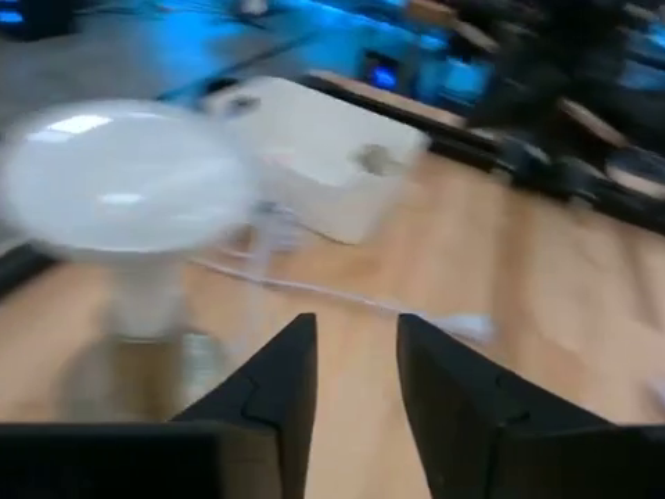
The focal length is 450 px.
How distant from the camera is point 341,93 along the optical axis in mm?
705

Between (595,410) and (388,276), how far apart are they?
0.19 m

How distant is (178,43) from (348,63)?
1244mm

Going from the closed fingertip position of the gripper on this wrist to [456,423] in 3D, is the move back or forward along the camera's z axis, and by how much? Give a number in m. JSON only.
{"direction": "back", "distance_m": 0.037}

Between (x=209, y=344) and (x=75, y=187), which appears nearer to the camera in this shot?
(x=75, y=187)

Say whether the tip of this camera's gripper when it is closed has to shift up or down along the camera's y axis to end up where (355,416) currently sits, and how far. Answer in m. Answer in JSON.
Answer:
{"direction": "down", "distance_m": 0.088}

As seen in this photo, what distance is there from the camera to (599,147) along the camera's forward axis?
1.211ft

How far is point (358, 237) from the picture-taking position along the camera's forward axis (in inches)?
16.98

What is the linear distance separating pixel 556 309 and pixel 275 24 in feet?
13.28

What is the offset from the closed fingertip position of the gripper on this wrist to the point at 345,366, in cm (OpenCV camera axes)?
(0.2, 6.3, 21.0)

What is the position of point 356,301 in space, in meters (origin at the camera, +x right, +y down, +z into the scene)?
(0.020, 0.043, 0.373)

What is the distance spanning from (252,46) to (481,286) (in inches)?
133.17

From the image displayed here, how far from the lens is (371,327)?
355 mm

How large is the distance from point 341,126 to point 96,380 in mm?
362

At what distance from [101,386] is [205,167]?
0.16 meters

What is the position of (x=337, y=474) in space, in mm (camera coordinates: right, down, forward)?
(3, 131, 258)

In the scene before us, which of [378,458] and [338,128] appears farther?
[338,128]

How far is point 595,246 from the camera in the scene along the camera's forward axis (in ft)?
1.75

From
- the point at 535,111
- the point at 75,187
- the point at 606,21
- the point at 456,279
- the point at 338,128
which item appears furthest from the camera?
the point at 338,128

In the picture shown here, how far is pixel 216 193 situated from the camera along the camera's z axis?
0.16 meters

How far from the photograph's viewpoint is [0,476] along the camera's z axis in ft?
0.12

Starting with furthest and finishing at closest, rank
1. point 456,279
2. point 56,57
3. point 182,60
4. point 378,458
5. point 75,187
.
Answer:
point 182,60, point 56,57, point 456,279, point 378,458, point 75,187

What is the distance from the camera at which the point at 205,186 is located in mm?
160

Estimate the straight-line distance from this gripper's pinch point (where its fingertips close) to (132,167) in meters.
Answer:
0.10

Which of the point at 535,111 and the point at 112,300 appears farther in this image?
the point at 535,111

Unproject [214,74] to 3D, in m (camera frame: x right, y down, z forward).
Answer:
(-0.748, -1.103, 2.804)

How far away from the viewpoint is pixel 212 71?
2820mm
